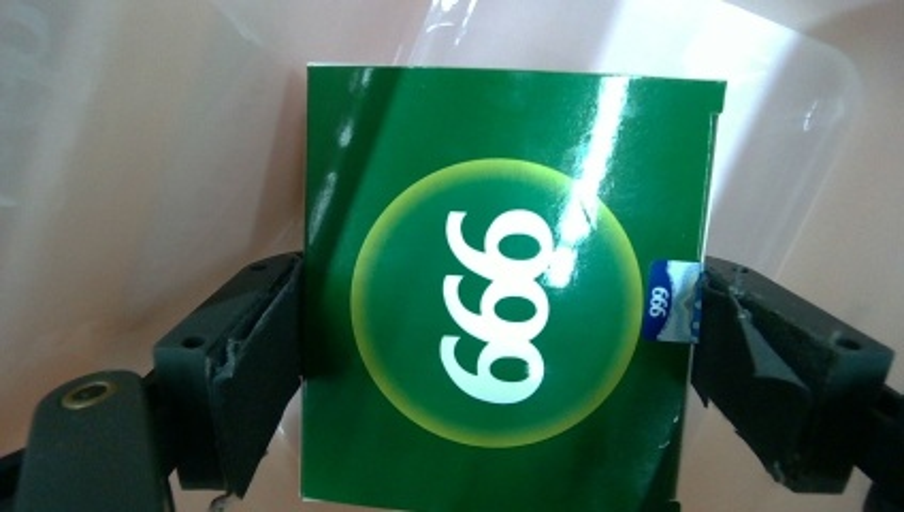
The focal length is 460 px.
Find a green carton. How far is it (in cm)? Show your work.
Pixel: (510, 184)
Edge pixels: (306, 285), (692, 296)
Apparent size = √((692 - 306)² + (296 - 285)²) = 386 px
Actual size ≈ 6.7 cm
Depth = focal length × actual size / apparent size = 460 × 6.7 / 386 = 8.0 cm
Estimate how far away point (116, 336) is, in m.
0.172
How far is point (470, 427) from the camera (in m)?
0.081
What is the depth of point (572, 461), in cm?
8.0
